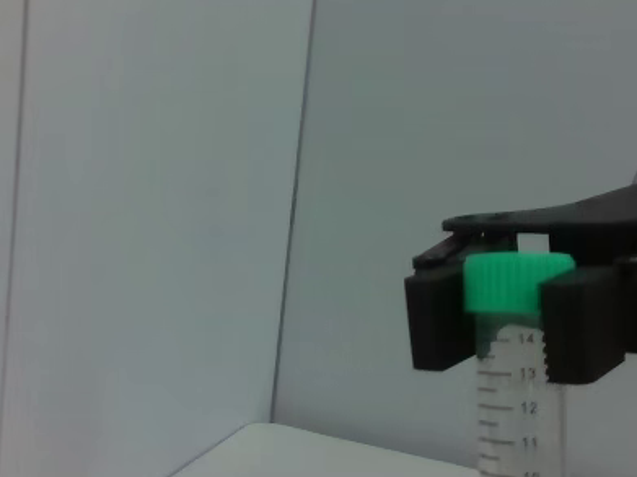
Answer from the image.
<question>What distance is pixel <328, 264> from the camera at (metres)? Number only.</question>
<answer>0.882</answer>
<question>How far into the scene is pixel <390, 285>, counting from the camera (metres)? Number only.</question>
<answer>0.865</answer>
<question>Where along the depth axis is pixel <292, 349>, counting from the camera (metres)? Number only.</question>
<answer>0.901</answer>
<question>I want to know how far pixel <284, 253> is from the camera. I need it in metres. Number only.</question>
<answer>0.881</answer>
